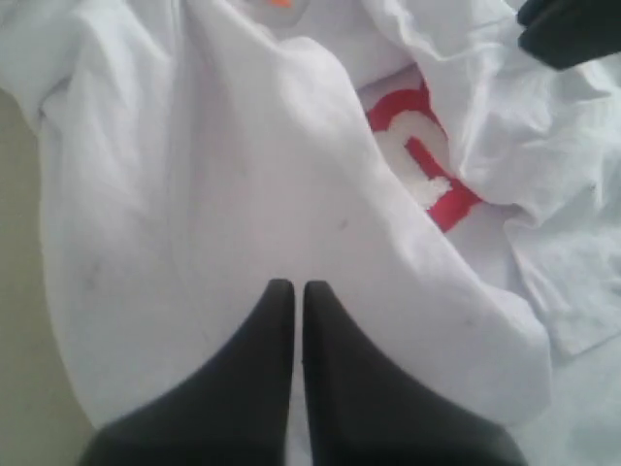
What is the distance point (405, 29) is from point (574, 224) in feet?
0.412

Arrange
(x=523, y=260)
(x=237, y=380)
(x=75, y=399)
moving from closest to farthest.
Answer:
(x=237, y=380)
(x=75, y=399)
(x=523, y=260)

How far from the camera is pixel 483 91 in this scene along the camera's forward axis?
0.777 feet

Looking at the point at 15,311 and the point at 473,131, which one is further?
the point at 473,131

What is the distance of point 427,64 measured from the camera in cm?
24.0

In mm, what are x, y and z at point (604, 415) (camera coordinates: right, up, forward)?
(120, -83, 195)

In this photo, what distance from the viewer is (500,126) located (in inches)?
9.27

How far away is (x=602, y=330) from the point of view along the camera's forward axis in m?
0.208

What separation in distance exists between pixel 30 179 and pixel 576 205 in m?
0.240

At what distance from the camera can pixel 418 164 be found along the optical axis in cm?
22.6

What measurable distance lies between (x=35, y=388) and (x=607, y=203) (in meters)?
0.257

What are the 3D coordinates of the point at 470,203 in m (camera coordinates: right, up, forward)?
(0.075, 0.004, 0.224)

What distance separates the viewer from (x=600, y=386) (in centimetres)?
19.9

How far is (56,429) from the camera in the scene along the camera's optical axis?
0.539 ft

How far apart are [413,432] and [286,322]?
4.0cm

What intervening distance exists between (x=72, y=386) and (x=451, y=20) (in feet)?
0.780

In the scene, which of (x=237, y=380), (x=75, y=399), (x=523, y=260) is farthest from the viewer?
(x=523, y=260)

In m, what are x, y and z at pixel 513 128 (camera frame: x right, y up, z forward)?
(0.100, 0.040, 0.235)

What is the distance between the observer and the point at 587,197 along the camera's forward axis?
8.91 inches

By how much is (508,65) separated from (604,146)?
0.061 metres

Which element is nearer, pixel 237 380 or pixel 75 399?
pixel 237 380

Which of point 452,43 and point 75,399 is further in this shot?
point 452,43

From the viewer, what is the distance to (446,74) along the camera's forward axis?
0.237m
